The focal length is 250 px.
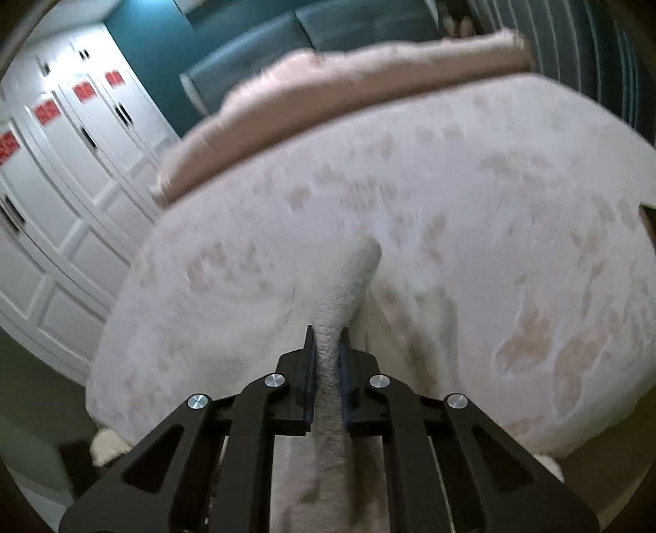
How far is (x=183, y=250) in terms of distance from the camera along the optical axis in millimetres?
563

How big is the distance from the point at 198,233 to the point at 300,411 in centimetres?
62.1

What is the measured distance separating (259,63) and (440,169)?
165.3cm

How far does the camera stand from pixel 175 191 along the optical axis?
0.88 meters

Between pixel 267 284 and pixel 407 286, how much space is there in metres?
0.19

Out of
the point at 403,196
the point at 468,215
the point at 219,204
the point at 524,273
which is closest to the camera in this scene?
the point at 524,273

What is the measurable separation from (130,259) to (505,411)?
1737mm

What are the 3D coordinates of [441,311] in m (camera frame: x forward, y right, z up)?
(0.223, 0.110, -0.043)

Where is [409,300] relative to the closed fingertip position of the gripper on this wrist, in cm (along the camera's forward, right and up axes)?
(11.8, 8.3, 0.2)

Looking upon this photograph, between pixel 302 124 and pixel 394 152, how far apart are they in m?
0.47

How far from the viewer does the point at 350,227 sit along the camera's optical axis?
357mm

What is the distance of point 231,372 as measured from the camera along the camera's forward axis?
27.8cm

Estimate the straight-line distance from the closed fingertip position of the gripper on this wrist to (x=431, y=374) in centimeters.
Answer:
12.1

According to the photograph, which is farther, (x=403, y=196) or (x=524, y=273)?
(x=403, y=196)

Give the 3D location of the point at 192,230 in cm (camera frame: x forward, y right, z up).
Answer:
(61.8, -37.7, 10.1)

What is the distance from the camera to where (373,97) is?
0.69 m

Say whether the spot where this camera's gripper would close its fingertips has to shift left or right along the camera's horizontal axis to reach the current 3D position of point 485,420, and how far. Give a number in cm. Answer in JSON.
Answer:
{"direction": "right", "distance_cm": 4.6}

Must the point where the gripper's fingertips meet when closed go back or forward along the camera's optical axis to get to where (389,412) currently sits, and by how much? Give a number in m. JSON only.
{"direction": "back", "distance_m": 0.065}

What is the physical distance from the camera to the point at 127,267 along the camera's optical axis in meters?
1.16

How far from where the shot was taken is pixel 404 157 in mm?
420

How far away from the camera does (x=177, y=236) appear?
644mm

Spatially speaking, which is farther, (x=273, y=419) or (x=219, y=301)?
(x=219, y=301)

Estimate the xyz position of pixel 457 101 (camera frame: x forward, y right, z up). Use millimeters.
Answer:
(518, 364, 465)

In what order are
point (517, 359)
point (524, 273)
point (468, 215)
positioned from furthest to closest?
point (468, 215) > point (524, 273) > point (517, 359)

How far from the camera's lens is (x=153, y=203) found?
1448 mm

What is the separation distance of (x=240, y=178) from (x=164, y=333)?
0.51 meters

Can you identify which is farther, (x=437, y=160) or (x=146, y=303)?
(x=146, y=303)
